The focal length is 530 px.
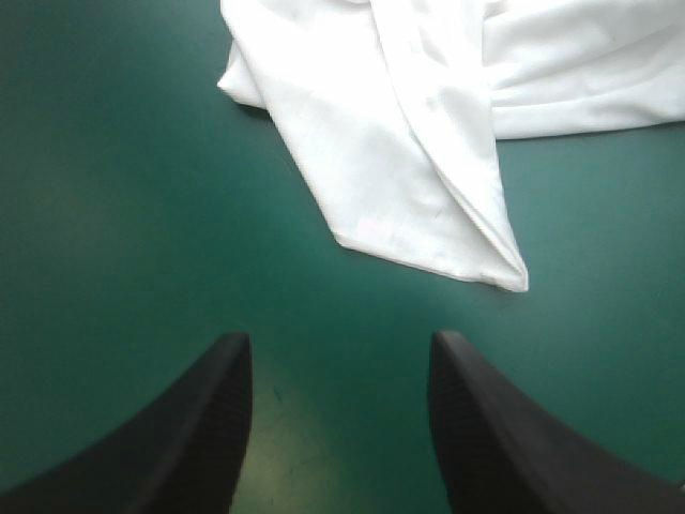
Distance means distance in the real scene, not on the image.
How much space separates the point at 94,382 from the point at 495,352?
0.779 feet

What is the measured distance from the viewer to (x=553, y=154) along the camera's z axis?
11.87 inches

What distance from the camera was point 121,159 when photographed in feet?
1.103

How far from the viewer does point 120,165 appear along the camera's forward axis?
0.335m

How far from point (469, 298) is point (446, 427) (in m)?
0.202

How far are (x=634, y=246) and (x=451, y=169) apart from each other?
0.106 metres

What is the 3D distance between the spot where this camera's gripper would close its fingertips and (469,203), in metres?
0.185

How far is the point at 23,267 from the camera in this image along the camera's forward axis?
33.7cm

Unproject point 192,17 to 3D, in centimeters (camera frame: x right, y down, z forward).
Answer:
(-9.3, -13.6, 33.9)

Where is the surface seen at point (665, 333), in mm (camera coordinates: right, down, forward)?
(173, 55, 284)

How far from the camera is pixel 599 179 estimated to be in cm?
29.6

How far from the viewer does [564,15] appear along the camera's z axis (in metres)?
0.305

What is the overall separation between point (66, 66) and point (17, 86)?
3.6cm

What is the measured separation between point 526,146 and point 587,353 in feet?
0.391

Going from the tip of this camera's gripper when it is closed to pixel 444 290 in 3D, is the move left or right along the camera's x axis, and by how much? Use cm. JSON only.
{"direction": "right", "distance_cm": 5.9}

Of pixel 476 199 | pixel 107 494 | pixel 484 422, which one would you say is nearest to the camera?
pixel 107 494

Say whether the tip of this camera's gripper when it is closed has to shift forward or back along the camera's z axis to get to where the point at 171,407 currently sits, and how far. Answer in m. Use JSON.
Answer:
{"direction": "back", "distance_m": 0.036}

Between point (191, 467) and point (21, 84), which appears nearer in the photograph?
point (191, 467)

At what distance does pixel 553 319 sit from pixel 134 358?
245mm

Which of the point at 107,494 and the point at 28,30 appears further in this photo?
the point at 28,30

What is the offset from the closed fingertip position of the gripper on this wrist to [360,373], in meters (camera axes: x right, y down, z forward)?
(0.011, 0.050, 0.182)

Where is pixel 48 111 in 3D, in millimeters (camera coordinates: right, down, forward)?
(-188, -77, 347)

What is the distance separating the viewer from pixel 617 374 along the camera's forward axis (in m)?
0.285

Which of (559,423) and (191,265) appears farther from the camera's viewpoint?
(191,265)

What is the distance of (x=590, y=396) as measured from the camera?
0.934ft

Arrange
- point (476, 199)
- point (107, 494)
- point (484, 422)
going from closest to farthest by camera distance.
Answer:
point (107, 494)
point (484, 422)
point (476, 199)

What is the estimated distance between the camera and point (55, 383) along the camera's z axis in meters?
0.327
